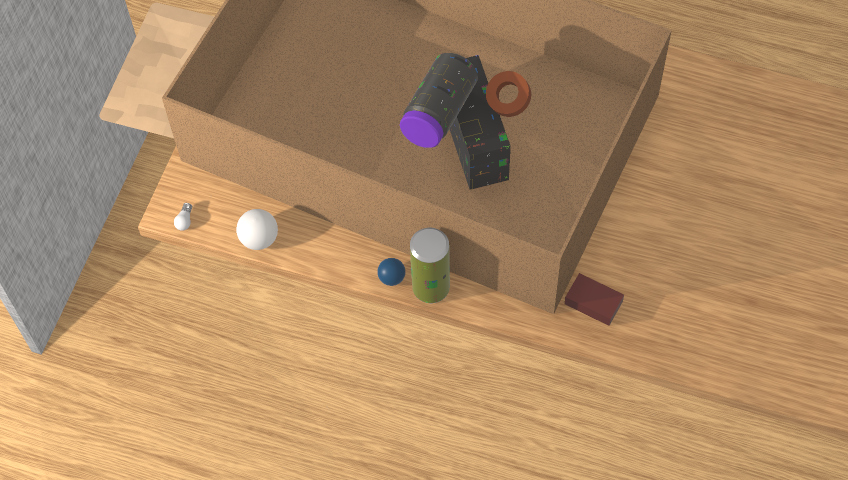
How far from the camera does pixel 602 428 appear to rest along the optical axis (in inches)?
111.39

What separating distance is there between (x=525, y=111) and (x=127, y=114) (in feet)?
1.966

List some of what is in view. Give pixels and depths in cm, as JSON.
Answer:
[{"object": "ball", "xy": [257, 229], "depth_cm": 222.3}, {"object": "can", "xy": [430, 265], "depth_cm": 211.6}]

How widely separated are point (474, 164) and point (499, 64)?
23.3cm

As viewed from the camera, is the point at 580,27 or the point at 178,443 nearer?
the point at 580,27

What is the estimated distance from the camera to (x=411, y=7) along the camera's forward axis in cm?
246.1

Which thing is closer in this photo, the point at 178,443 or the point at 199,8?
the point at 178,443

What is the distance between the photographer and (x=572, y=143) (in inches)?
92.07

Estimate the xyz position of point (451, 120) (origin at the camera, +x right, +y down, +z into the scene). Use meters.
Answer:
(0.038, -0.166, 2.189)

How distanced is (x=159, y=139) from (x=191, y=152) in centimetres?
85.7

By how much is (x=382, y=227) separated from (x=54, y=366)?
3.144 ft

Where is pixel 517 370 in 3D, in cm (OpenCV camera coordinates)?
(17.1, 23.8, 288.6)

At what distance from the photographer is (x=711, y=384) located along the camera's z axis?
7.079 ft

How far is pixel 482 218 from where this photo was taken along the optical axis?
2283mm

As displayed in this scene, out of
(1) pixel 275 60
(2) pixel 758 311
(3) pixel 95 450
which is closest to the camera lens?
(2) pixel 758 311

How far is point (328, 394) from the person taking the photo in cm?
287.1

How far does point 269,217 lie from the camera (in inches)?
88.09

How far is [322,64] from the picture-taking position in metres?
2.414
